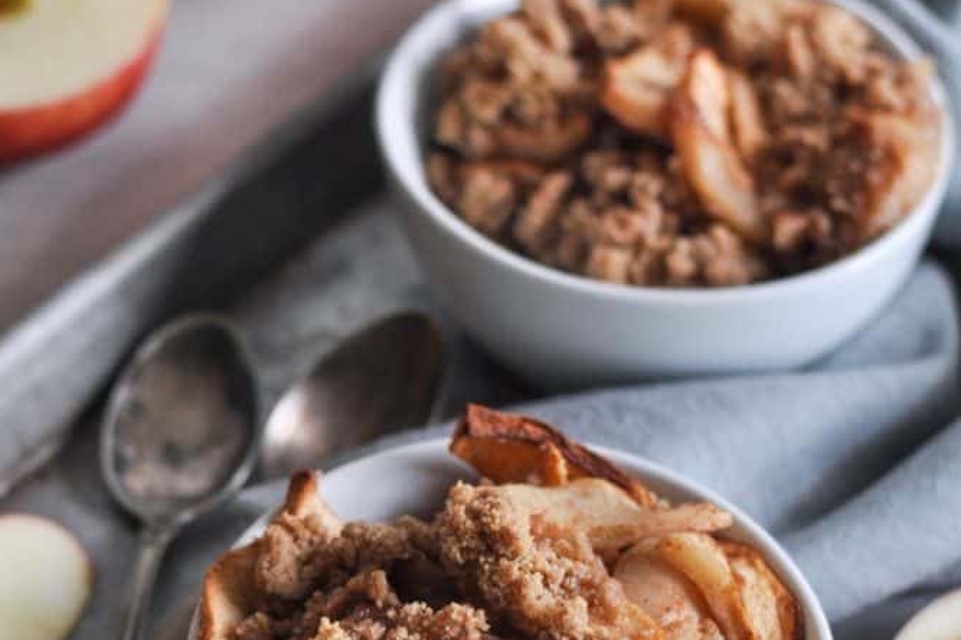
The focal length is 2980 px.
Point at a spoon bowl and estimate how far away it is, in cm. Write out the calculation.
Position in the image: (180, 421)
Edges: (147, 522), (216, 313)
Size in pixels = sqrt((216 - 147)^2 + (522 - 313)^2) = 220 px
Real size ≈ 4.6 cm
Distance from the camera = focal length * real size / size in pixels = 2980 * 4.6 / 220 = 62.3 cm
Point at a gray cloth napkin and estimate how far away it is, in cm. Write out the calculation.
Position in the image: (801, 447)
Edges: (211, 526), (960, 447)
Size in pixels = sqrt((960 - 211)^2 + (526 - 447)^2) = 753 px
Real size ≈ 15.0 cm
Distance from the camera = focal length * real size / size in pixels = 2980 * 15.0 / 753 = 59.4 cm
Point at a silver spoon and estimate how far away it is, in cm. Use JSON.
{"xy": [293, 436], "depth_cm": 61.5}
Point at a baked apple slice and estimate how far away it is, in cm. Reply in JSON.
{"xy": [242, 603], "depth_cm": 51.9}
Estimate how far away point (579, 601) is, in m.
0.50
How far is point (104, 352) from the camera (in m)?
0.63
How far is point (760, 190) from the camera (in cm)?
60.1
